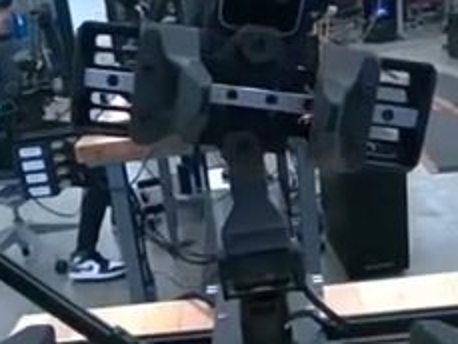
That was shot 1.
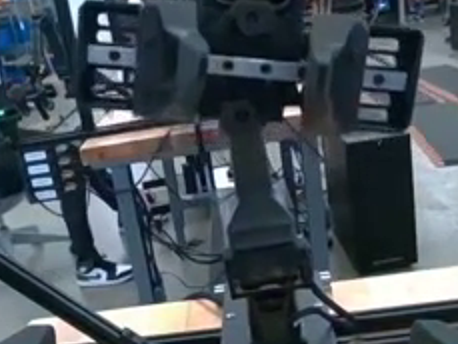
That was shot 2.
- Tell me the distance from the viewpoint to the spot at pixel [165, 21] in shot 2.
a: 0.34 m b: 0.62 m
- a
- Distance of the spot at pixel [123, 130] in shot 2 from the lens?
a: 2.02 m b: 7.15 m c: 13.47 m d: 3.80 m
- a
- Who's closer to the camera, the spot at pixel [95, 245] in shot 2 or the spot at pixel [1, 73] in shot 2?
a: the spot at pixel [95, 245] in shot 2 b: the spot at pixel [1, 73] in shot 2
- b
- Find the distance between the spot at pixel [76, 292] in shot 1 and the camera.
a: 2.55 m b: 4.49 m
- a
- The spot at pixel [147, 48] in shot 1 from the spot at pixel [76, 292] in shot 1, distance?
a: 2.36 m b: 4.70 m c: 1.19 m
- a
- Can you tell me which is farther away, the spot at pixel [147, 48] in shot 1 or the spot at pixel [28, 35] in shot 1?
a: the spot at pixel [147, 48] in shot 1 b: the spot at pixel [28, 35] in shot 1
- b
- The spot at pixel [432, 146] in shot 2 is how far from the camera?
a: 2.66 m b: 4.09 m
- b
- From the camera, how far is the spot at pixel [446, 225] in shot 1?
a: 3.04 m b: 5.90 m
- a
